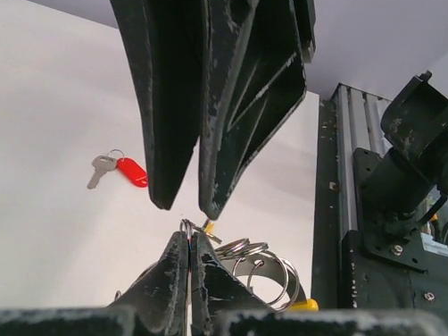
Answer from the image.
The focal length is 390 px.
gripper has to go left to reach the red-headed key at pixel column 130, row 169?
A) No B) Yes
B)
How far is the red-headed key at pixel column 130, row 169 from where the picture was taken?
A) 22.3 centimetres B) 41.9 centimetres
B)
